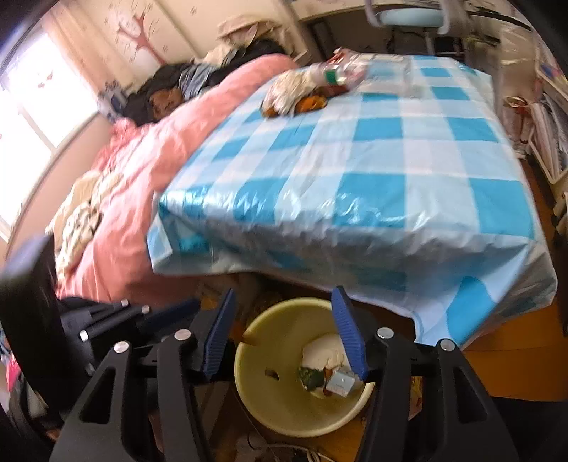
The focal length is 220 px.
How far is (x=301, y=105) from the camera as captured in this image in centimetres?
28.5

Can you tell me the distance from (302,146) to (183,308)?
0.682 feet

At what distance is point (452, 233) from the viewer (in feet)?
0.372

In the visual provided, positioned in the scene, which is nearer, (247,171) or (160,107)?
(247,171)

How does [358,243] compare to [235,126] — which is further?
[235,126]

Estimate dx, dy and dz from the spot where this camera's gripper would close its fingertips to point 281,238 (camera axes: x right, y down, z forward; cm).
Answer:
(-0.3, -3.7, 8.0)

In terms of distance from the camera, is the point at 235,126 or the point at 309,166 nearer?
the point at 309,166

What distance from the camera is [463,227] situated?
0.109m

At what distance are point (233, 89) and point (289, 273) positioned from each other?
0.515 metres

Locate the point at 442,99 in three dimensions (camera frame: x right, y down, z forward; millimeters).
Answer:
(211, -186, 187)

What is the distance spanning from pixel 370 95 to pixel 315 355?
0.545m

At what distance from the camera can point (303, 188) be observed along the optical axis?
19.1cm

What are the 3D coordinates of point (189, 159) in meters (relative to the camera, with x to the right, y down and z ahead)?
(-0.181, -0.153, 0.372)

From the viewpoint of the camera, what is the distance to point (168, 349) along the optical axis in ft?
0.208

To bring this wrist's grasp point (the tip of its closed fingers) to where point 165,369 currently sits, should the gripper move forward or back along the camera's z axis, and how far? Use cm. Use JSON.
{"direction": "back", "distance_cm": 7.5}

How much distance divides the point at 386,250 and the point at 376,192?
0.148 feet

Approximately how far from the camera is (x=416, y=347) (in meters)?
0.067

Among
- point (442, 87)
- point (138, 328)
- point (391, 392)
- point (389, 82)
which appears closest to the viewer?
point (391, 392)

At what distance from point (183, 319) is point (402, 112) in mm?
320

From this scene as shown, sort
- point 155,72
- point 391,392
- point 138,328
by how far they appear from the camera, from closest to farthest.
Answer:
point 391,392 → point 138,328 → point 155,72

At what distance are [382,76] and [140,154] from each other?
69.1 centimetres

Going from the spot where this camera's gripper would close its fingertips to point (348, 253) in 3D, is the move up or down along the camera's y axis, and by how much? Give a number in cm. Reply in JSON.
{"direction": "up", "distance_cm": 2.5}

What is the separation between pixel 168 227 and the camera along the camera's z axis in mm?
337

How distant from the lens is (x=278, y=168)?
8.95 inches

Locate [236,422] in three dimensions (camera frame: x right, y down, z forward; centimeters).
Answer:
(-12.6, 48.7, 41.7)

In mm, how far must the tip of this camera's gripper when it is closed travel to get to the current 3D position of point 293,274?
181

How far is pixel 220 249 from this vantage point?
1.232 ft
